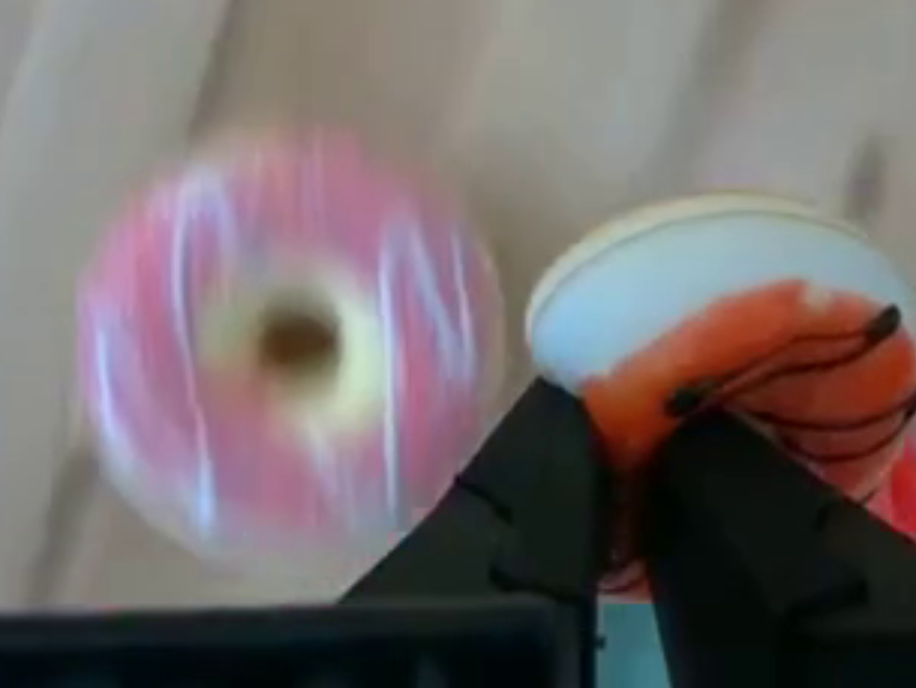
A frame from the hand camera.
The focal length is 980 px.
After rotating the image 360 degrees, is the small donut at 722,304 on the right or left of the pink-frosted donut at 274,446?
right
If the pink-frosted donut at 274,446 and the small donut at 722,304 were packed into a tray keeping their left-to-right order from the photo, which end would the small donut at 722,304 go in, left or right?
right
